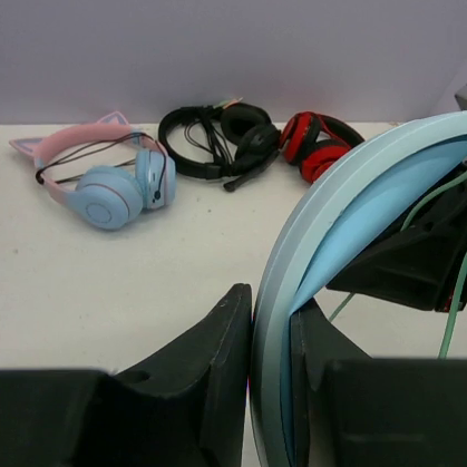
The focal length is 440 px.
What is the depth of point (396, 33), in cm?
78.2
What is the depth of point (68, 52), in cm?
59.9
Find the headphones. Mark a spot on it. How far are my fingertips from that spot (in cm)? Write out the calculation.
Where the fingertips would meet: pixel (270, 294), depth ≈ 14.9 cm
Headphones: pixel (109, 196), depth ≈ 53.7 cm
Ahead = object depth − fingertip depth = 53.7 − 14.9 = 38.8 cm
Right of the fingertips ≈ -21.4 cm
Down from the fingertips ≈ -7.8 cm
Distance = √(ahead² + right² + down²) = √(38.8² + (-21.4)² + (-7.8)²) = 45.0 cm
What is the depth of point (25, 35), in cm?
56.1
